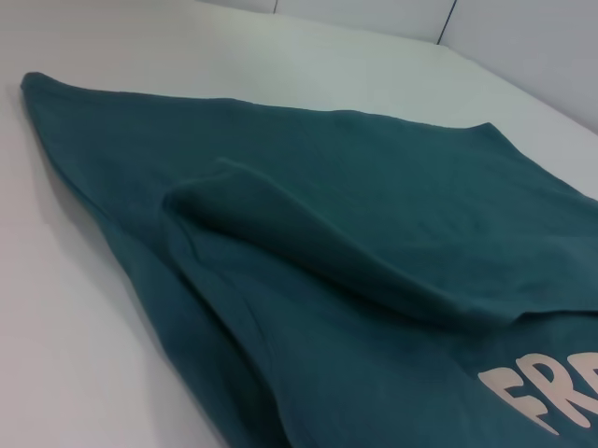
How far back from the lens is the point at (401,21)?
42.3 inches
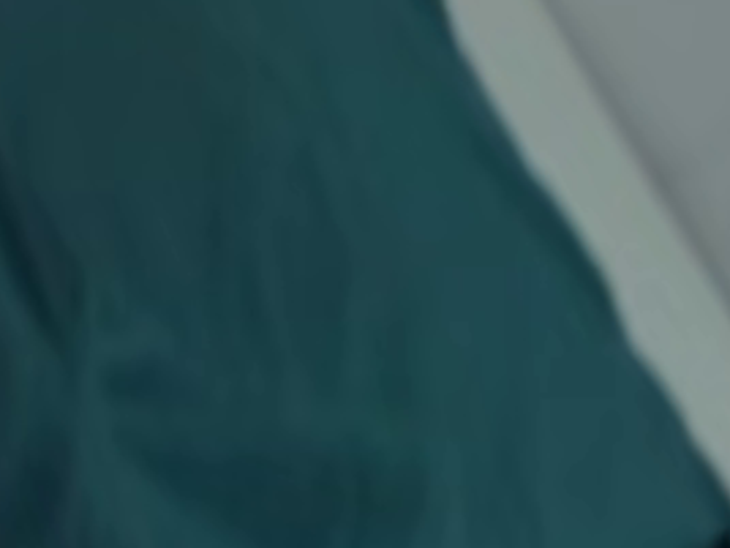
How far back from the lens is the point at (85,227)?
15.5 inches
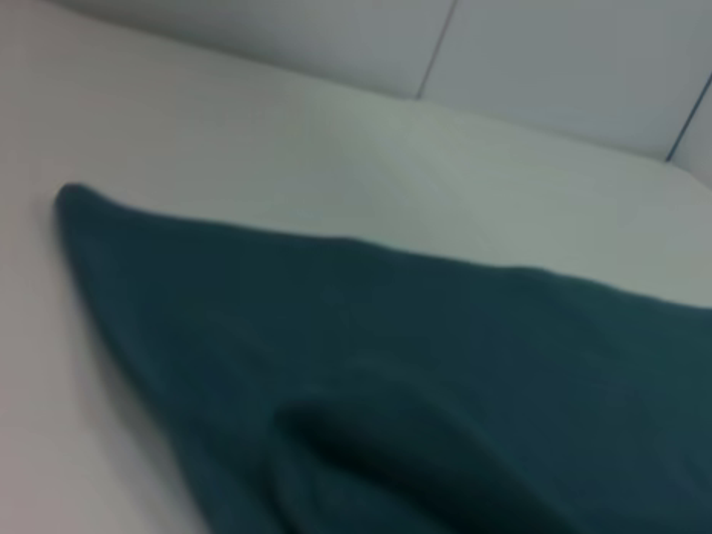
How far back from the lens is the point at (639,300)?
26.1 inches
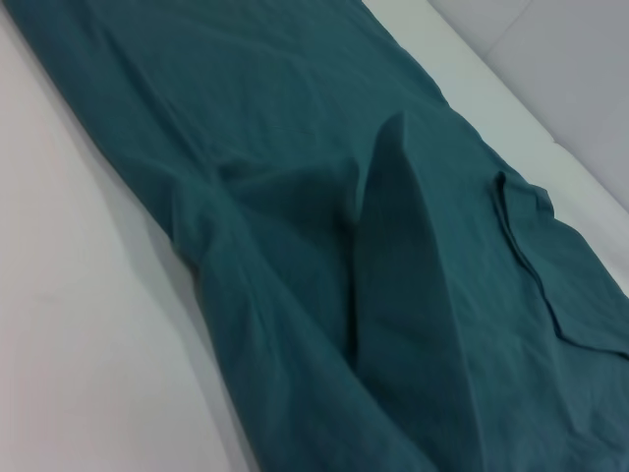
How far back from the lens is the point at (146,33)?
15.1 inches
